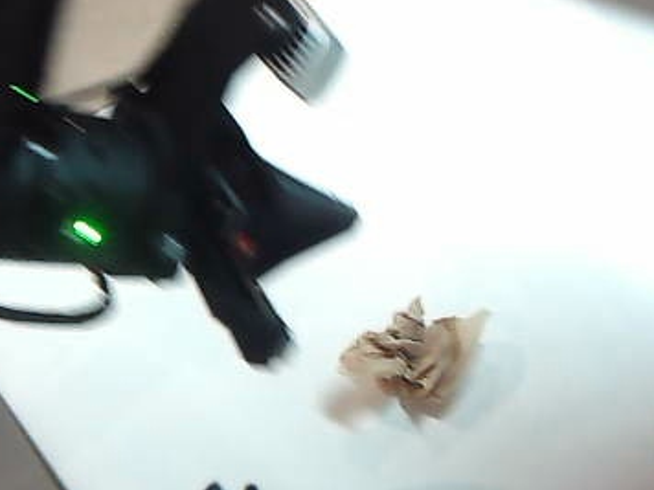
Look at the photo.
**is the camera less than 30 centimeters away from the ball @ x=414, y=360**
no

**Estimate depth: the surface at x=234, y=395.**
roughly 50.6 centimeters

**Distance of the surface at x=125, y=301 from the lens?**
roughly 57.2 centimeters

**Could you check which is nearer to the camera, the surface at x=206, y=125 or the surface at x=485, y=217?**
the surface at x=206, y=125

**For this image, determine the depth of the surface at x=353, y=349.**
roughly 50.4 centimeters

